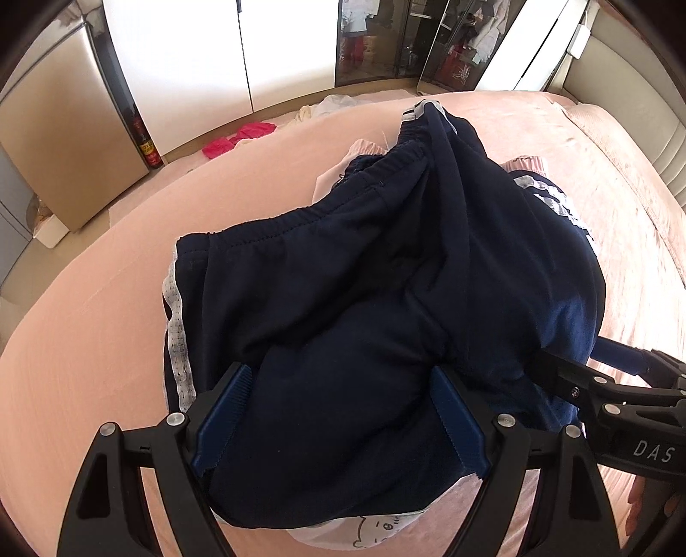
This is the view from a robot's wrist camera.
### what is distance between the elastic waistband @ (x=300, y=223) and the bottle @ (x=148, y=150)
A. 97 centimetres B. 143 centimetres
A.

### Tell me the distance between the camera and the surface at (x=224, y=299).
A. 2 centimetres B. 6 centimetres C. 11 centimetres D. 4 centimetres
C.

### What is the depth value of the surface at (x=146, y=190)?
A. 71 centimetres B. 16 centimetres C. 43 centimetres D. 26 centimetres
A.

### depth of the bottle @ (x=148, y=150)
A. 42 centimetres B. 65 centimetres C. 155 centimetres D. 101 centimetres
B.

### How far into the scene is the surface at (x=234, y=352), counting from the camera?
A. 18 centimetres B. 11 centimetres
B.

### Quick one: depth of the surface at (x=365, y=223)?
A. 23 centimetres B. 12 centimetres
B.

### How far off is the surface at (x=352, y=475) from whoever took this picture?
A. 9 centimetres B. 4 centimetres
A.

